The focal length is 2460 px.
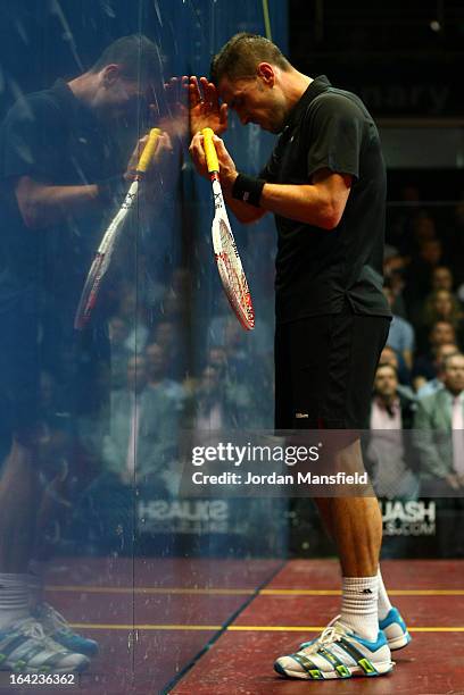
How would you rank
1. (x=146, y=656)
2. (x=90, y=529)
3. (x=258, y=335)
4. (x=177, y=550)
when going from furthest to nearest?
(x=258, y=335), (x=177, y=550), (x=146, y=656), (x=90, y=529)

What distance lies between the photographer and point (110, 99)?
3.82 m

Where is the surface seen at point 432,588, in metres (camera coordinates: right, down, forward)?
(0.70, 0.85, 8.60)

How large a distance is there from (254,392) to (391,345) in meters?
3.34

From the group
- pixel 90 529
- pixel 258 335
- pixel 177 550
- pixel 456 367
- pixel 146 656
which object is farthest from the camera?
pixel 456 367

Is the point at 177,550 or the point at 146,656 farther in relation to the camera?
the point at 177,550

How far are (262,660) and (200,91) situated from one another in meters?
1.28

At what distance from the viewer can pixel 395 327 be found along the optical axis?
11515mm

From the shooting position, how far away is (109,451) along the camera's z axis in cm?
388

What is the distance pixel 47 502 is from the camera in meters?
3.36

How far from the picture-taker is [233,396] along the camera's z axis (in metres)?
7.25

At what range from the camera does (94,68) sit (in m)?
3.62

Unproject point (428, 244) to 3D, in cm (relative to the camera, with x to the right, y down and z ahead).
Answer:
(95, -50, 1189)

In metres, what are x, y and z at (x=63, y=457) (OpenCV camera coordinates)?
(-0.24, 0.15, 3.45)

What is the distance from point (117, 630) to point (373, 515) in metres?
1.34

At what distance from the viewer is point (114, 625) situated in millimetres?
3944

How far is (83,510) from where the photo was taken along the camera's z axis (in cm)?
364

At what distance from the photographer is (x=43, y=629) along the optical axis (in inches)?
131

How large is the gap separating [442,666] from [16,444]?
2.29 meters

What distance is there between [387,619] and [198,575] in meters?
0.48

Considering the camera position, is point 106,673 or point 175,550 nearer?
point 106,673

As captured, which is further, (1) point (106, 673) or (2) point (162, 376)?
(2) point (162, 376)

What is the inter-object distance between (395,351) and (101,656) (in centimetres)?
785
